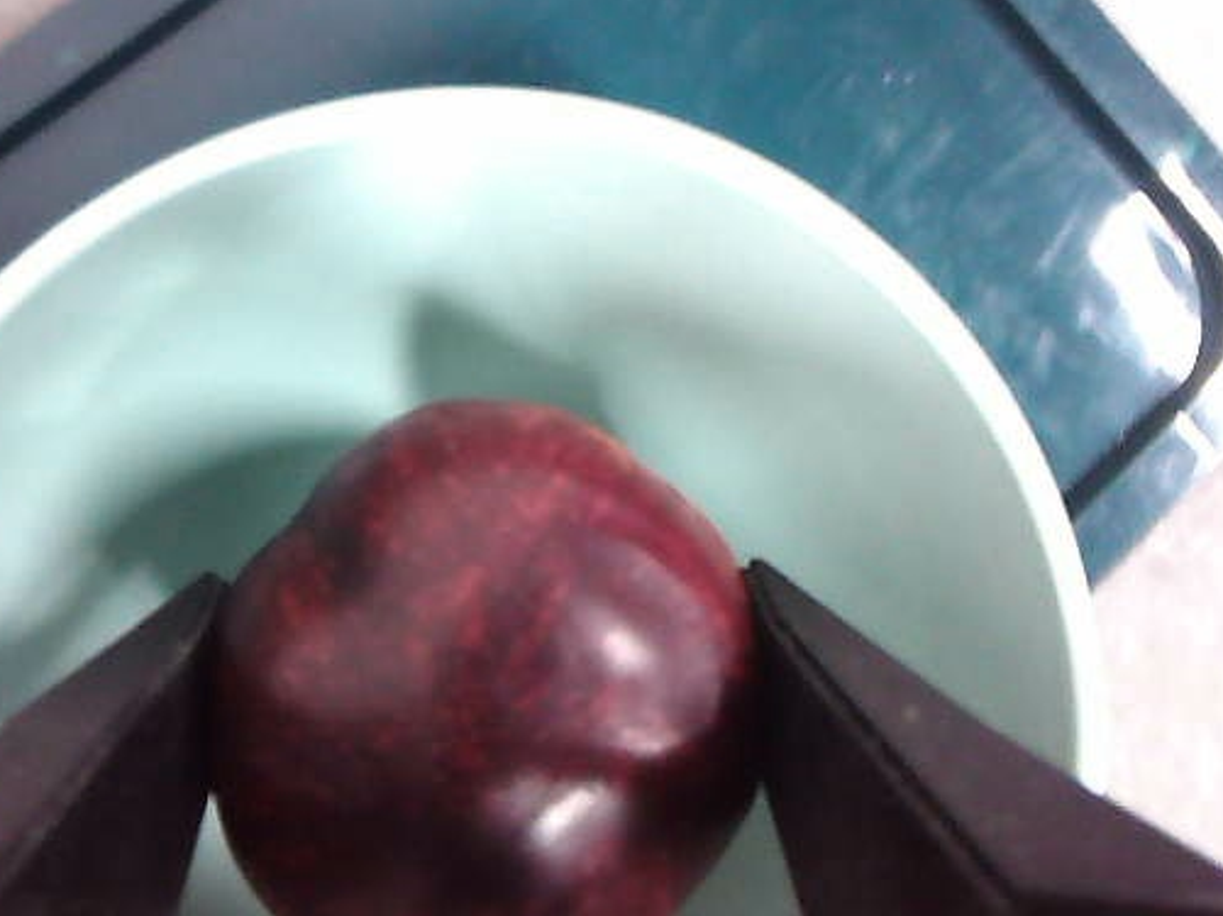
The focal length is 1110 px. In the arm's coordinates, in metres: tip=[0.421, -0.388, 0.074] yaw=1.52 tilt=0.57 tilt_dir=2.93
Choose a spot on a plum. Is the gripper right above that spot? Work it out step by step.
Plum: at (494, 663)
Going straight down, the gripper lands at: (498, 600)
Error right in the image ≈ -0.003 m
Error up in the image ≈ -0.004 m
Image right, in the arm's axes = (cos(yaw), sin(yaw)) = (cos(1.52), sin(1.52)) = (0.051, 0.999)
Image up, in the arm's axes = (-sin(yaw), cos(yaw)) = (-0.999, 0.051)
Move = error right × image right + error up × image up = -0.003 × (0.051, 0.999) + (-0.004) × (-0.999, 0.051) = (0.004, -0.003) m
Target = tip + move = (0.421, -0.388) + (0.004, -0.003) = (0.425, -0.391) m
Distance to move = √(0.004² + (-0.003)²) = 0.005 m
Lined up (within 0.02 m)? 0.005 < 0.02, so yes
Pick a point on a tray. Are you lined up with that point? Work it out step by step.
Tray: at (860, 18)
Going straight down, the gripper lands at: (498, 600)
Error right in the image ≈ 0.063 m
Error up in the image ≈ 0.089 m
Image right, in the arm's axes = (cos(yaw), sin(yaw)) = (cos(1.52), sin(1.52)) = (0.051, 0.999)
Image up, in the arm's axes = (-sin(yaw), cos(yaw)) = (-0.999, 0.051)
Move = error right × image right + error up × image up = 0.063 × (0.051, 0.999) + 0.089 × (-0.999, 0.051) = (-0.086, 0.067) m
Target = tip + move = (0.421, -0.388) + (-0.086, 0.067) = (0.335, -0.321) m
Distance to move = √((-0.086)² + 0.067²) = 0.109 m
Lined up (within 0.02 m)? 0.109 ≥ 0.02, so no
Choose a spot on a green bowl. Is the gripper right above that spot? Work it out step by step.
Green bowl: at (8, 404)
Going straight down, the gripper lands at: (498, 600)
Error right in the image ≈ -0.050 m
Error up in the image ≈ 0.020 m
Image right, in the arm's axes = (cos(yaw), sin(yaw)) = (cos(1.52), sin(1.52)) = (0.051, 0.999)
Image up, in the arm's axes = (-sin(yaw), cos(yaw)) = (-0.999, 0.051)
Move = error right × image right + error up × image up = -0.050 × (0.051, 0.999) + 0.020 × (-0.999, 0.051) = (-0.023, -0.049) m
Target = tip + move = (0.421, -0.388) + (-0.023, -0.049) = (0.398, -0.437) m
Distance to move = √((-0.023)² + (-0.049)²) = 0.054 m
Lined up (within 0.02 m)? 0.054 ≥ 0.02, so no
